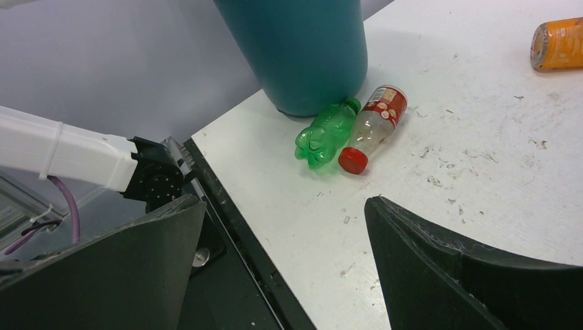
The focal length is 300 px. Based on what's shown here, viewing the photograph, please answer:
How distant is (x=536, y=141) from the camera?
36.9 centimetres

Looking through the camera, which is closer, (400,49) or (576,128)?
(576,128)

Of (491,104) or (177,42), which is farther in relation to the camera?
(177,42)

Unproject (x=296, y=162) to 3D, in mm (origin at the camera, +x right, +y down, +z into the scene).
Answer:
(12, -3, 496)

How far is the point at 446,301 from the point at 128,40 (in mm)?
653

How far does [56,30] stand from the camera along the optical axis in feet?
1.644

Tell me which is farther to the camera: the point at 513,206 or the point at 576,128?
the point at 576,128

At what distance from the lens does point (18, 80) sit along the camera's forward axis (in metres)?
0.506

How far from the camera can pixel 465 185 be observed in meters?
0.363

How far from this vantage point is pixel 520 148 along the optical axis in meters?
0.370

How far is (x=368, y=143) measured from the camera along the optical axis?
1.397 ft

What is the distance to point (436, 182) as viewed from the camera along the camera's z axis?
1.243 ft

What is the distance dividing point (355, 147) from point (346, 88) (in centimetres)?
14.0

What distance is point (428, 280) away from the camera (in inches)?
3.34

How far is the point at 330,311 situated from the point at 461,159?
0.837 feet

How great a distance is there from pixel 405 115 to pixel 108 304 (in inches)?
19.00

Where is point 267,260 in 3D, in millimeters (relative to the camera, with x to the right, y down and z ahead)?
(-29, 128, 395)

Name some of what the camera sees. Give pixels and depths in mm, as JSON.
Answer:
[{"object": "black rail", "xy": [234, 227], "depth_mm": 452}, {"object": "green bottle", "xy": [323, 134], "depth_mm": 432}]
